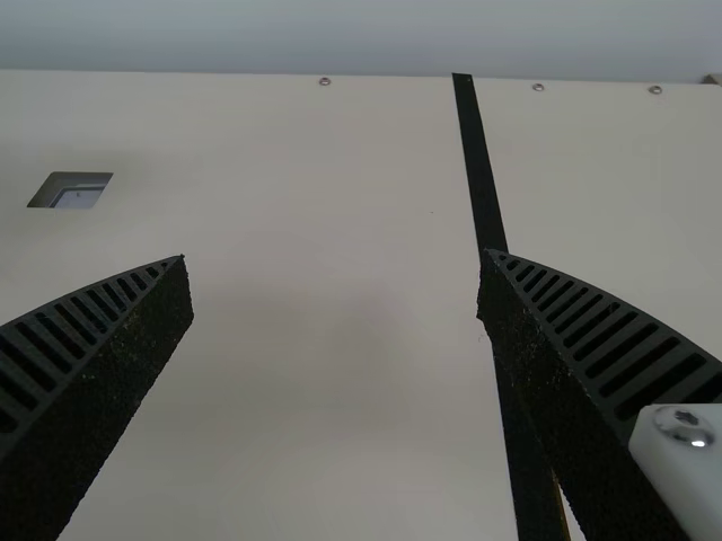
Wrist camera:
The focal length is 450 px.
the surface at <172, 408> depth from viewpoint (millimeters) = 280
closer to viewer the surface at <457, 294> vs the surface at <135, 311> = surface at <135, 311>
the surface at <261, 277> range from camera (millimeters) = 347
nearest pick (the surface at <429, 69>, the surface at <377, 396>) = surface at <377, 396>
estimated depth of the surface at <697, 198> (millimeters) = 394
